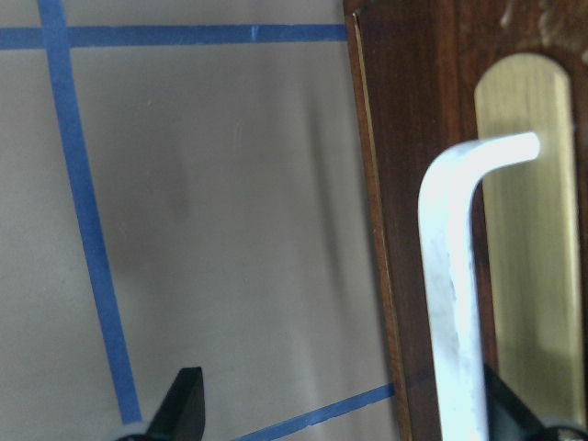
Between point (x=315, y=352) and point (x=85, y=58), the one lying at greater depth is point (x=315, y=352).
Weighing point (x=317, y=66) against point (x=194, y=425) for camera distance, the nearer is point (x=194, y=425).
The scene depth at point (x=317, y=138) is 26.1 centimeters.
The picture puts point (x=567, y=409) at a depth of 14.9 centimeters.
